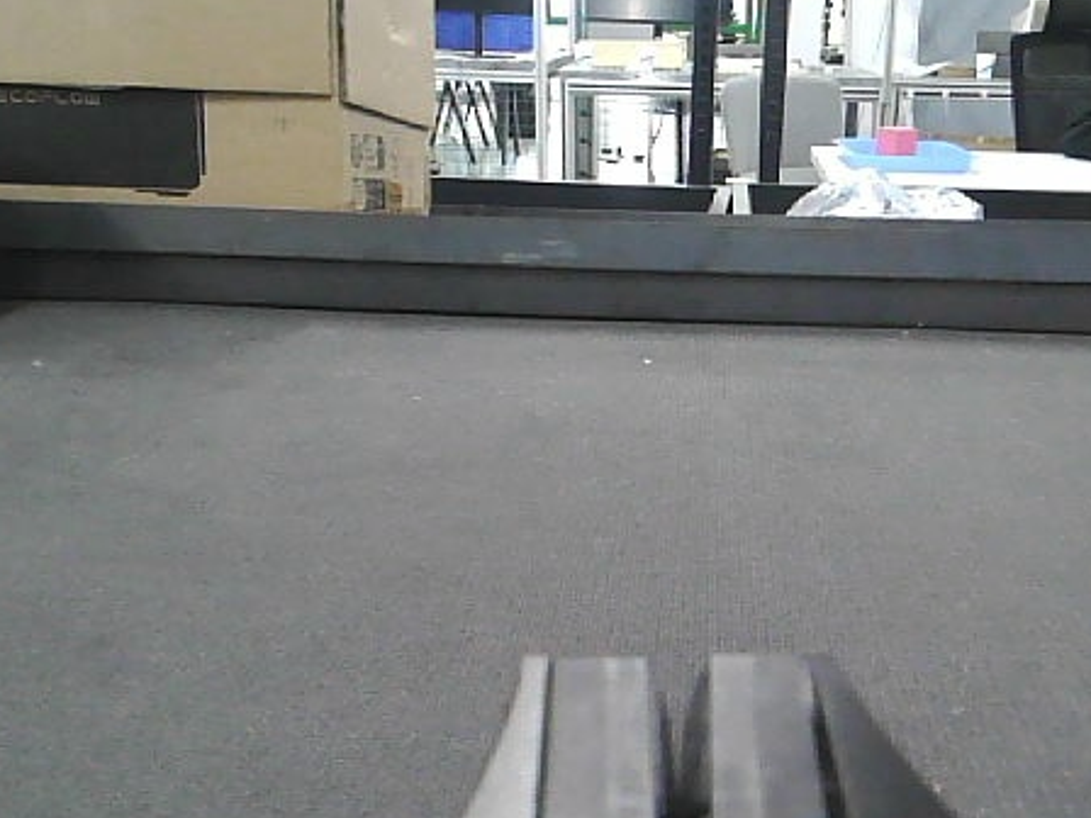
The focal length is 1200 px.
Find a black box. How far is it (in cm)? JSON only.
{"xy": [49, 139], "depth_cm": 92.6}
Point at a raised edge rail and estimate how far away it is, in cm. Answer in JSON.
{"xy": [675, 266], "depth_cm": 90.5}
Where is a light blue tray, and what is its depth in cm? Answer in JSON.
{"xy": [931, 159], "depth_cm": 215.3}
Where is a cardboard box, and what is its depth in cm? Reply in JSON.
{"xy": [142, 20], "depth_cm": 89.7}
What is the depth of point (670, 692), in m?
0.44
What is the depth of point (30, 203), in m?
0.91
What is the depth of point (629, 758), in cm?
9.4
